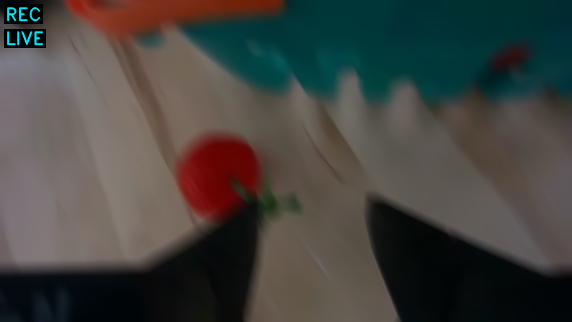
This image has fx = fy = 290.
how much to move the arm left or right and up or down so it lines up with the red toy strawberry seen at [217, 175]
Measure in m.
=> 0.042 m left, 0.005 m up
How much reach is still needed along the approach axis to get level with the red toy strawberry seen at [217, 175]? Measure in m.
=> 0.025 m
